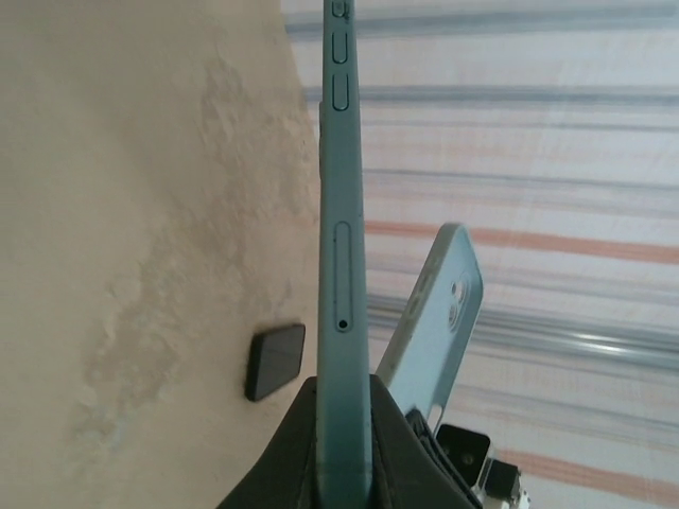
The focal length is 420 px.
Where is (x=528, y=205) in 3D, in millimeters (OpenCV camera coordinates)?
(272, -65, 578)

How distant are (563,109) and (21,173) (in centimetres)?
47.9

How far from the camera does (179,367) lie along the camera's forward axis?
31.5 centimetres

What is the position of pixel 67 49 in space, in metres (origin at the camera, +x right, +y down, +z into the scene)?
(-0.130, -0.098, 0.198)

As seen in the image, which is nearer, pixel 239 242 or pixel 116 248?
pixel 116 248

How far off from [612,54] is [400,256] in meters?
0.452

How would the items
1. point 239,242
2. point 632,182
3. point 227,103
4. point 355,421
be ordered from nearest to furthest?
point 355,421
point 227,103
point 239,242
point 632,182

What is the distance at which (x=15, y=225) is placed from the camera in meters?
0.183

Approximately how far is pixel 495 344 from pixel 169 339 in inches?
29.56

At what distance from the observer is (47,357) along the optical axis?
206mm

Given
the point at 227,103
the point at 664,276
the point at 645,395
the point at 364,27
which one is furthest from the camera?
the point at 645,395

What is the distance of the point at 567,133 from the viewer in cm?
46.4

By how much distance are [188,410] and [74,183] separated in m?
0.204

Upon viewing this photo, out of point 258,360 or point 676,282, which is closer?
point 258,360

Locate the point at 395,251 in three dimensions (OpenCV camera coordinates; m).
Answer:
(0.110, 0.000, 0.760)

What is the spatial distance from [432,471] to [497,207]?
590mm

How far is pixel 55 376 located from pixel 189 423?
5.78 inches

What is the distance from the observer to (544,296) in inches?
30.31

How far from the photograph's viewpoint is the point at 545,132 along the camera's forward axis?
1.539ft

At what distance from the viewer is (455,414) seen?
0.817m

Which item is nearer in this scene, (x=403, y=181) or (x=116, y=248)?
(x=116, y=248)

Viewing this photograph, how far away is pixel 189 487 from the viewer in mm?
345

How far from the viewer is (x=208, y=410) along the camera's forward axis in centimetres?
36.3
